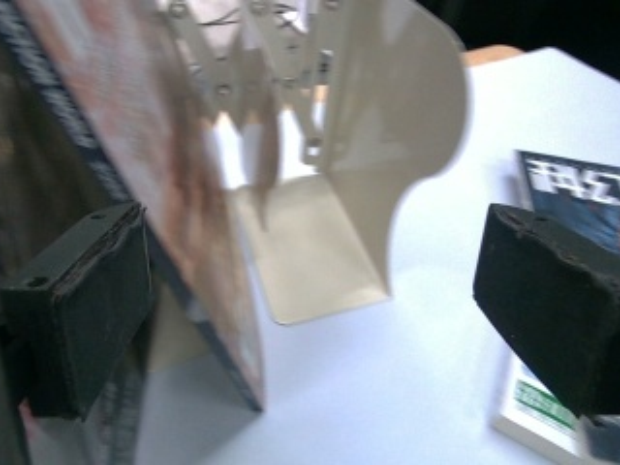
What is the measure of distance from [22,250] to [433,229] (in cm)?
28.7

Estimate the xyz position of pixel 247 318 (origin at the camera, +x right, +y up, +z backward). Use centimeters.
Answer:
(-3.6, -4.9, -23.8)

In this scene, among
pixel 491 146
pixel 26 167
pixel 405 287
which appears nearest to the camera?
pixel 26 167

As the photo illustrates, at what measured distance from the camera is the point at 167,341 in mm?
259

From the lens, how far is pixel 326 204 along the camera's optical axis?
13.93 inches

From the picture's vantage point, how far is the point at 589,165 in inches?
15.17

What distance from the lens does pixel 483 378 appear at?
0.877ft

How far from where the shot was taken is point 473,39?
1.668 m

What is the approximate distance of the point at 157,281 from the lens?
28.4 centimetres

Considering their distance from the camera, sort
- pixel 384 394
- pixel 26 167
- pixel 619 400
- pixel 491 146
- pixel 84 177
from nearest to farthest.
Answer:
pixel 619 400 → pixel 26 167 → pixel 84 177 → pixel 384 394 → pixel 491 146

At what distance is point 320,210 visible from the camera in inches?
13.72

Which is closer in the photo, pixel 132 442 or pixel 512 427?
pixel 132 442

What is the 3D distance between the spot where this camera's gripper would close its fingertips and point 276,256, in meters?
0.201

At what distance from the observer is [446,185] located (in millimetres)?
387

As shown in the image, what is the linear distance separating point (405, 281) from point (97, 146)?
0.254 m

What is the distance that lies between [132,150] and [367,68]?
0.633ft

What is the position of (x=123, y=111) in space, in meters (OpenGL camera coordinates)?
(-0.052, 0.034, -0.114)

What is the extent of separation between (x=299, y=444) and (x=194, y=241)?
137 millimetres

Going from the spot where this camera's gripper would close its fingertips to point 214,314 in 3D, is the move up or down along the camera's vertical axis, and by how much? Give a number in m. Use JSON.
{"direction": "down", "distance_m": 0.025}

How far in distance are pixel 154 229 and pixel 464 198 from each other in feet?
1.051

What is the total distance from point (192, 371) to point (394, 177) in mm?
170

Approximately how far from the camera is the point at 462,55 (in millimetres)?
189

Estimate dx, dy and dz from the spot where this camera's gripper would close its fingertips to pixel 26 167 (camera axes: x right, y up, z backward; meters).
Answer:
(-0.122, 0.033, -0.054)

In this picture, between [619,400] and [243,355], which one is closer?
[619,400]

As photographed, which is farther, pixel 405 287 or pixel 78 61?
pixel 405 287

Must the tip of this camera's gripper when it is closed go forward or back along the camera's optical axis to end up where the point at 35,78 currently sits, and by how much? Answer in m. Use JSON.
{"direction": "back", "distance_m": 0.035}

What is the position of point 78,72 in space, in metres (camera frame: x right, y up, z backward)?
(-0.051, 0.035, -0.088)
